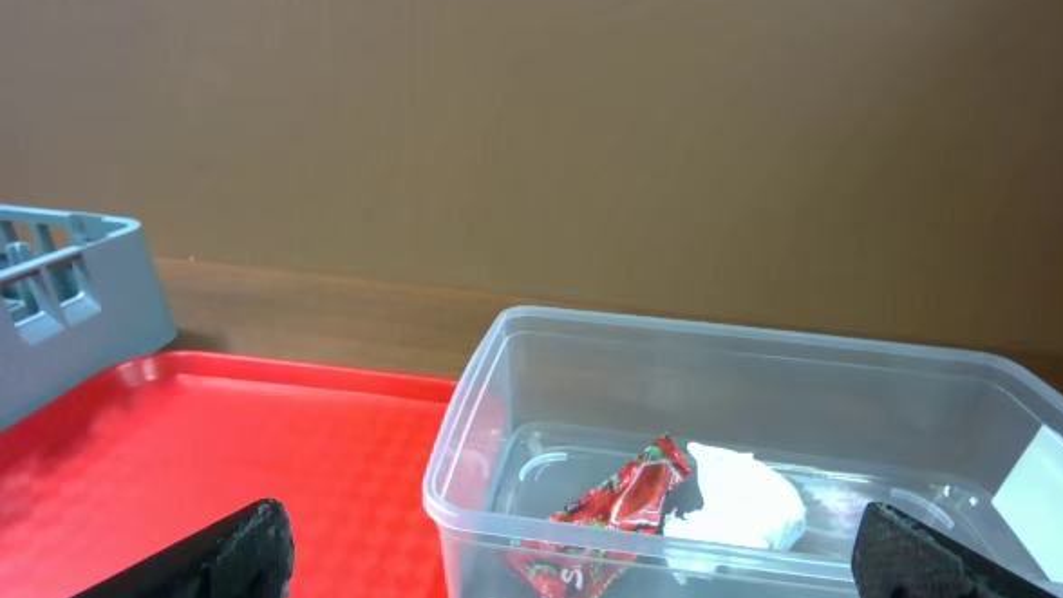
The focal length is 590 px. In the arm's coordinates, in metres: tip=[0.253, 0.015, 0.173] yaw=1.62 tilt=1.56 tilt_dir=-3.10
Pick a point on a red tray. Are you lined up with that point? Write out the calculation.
Red tray: pixel (199, 432)
Going straight down, the gripper lands: below the image
Gap right in the image ≈ -0.231 m
Gap up in the image ≈ 0.241 m
Image right, in the arm's axes = (cos(yaw), sin(yaw)) = (cos(1.62), sin(1.62)) = (-0.049, 0.999)
Image up, in the arm's axes = (-sin(yaw), cos(yaw)) = (-0.999, -0.049)
Move = gap right × image right + gap up × image up = -0.231 × (-0.049, 0.999) + 0.241 × (-0.999, -0.049) = (-0.229, -0.243) m
Target = tip + move = (0.253, 0.015) + (-0.229, -0.243) = (0.024, -0.228) m
Distance to move = √((-0.229)² + (-0.243)²) = 0.334 m
Lined up (within 0.02 m)? 0.334 ≥ 0.02, so no
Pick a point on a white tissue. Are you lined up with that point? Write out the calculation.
White tissue: pixel (752, 512)
Going straight down, the gripper lands: below the image
Gap right in the image ≈ 0.106 m
Gap up in the image ≈ 0.162 m
Image right, in the arm's axes = (cos(yaw), sin(yaw)) = (cos(1.62), sin(1.62)) = (-0.049, 0.999)
Image up, in the arm's axes = (-sin(yaw), cos(yaw)) = (-0.999, -0.049)
Move = gap right × image right + gap up × image up = 0.106 × (-0.049, 0.999) + 0.162 × (-0.999, -0.049) = (-0.167, 0.098) m
Target = tip + move = (0.253, 0.015) + (-0.167, 0.098) = (0.086, 0.113) m
Distance to move = √((-0.167)² + 0.098²) = 0.194 m
Lined up (within 0.02 m)? 0.194 ≥ 0.02, so no
